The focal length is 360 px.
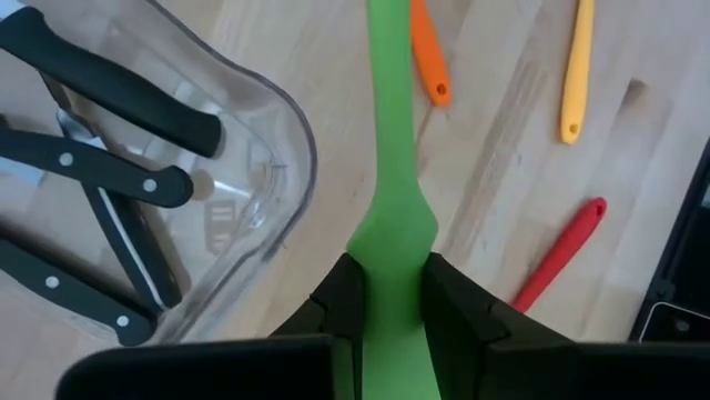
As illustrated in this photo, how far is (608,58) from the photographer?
0.261 metres

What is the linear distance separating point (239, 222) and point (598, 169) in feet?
0.844

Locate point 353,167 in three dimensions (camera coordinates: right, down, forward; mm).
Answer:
(-3, -23, 225)

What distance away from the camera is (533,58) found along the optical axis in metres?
0.247

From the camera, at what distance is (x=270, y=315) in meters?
0.217

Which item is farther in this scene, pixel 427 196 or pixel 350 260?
pixel 427 196

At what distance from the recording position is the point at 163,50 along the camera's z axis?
0.654ft

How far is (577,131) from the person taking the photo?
0.251m

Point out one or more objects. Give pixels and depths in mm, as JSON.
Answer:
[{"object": "green spatula", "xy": [391, 211], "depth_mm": 80}]

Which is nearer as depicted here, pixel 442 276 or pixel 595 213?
pixel 442 276

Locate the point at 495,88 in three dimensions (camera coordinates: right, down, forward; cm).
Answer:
(9.3, -7.8, 24.3)

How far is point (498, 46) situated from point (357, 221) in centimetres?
15.2

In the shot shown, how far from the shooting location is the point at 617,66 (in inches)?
10.35

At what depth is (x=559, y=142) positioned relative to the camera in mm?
256

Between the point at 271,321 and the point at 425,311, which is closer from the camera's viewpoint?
the point at 425,311

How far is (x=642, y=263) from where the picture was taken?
0.279m

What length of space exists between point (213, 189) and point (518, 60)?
217mm

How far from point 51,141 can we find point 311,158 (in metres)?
0.126
